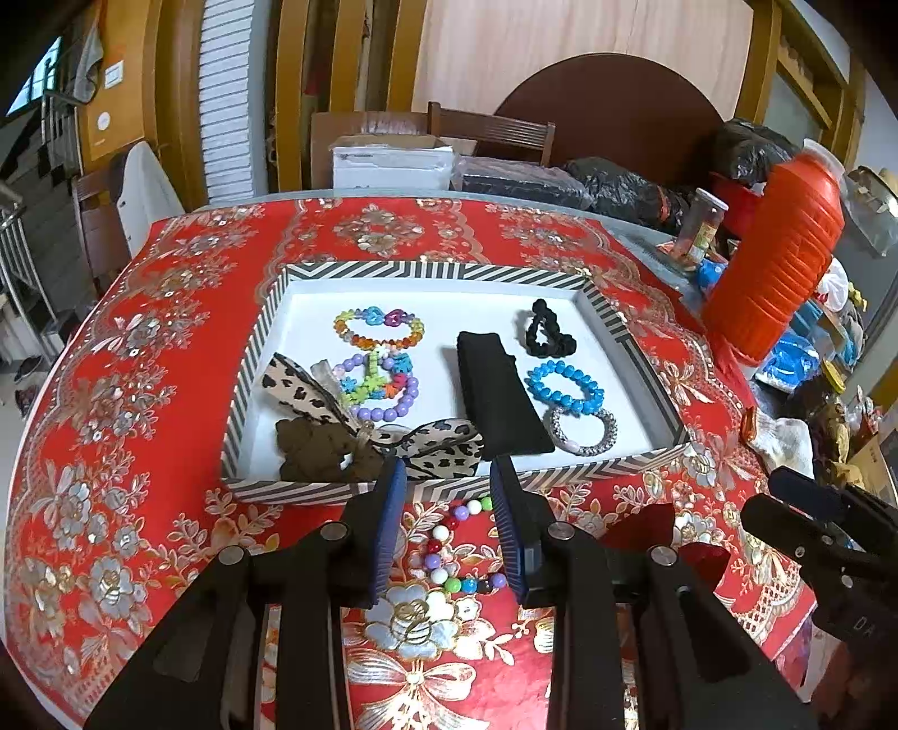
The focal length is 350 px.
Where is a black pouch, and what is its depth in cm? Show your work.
Pixel: (497, 404)
Edges: (465, 406), (523, 386)
Size in the image = √((523 - 465)² + (406 - 386)²) = 61 px
True size ≈ 4.3 cm
Distance = focal length · true size / size in the image = 350 · 4.3 / 61 = 24.7 cm
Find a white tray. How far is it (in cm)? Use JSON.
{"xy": [453, 297], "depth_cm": 35.1}
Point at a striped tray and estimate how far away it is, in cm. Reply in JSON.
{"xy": [659, 416], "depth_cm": 25.9}
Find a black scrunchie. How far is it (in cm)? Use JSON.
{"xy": [559, 346], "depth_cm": 31.2}
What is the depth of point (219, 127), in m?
0.692
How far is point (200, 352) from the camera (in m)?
0.263
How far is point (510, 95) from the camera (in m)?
0.870
